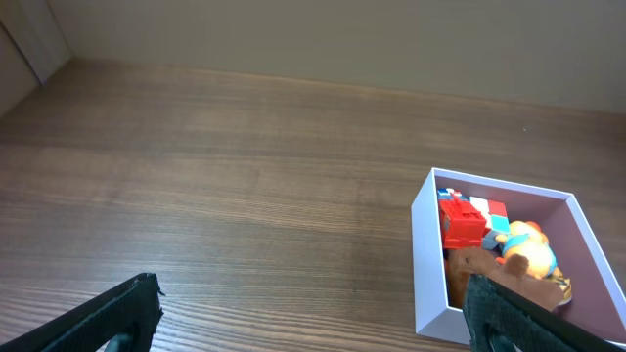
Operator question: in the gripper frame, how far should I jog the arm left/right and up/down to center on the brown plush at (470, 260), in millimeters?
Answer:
182 to the right, then 175 down
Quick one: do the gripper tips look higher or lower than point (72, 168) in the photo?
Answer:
Lower.
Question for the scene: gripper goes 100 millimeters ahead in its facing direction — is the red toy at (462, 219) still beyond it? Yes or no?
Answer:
Yes.
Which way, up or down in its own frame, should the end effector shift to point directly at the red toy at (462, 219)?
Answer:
down
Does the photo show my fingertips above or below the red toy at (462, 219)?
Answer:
Below.
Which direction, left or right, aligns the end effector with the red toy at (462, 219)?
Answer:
right
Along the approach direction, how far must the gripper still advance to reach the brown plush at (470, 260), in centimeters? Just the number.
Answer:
21
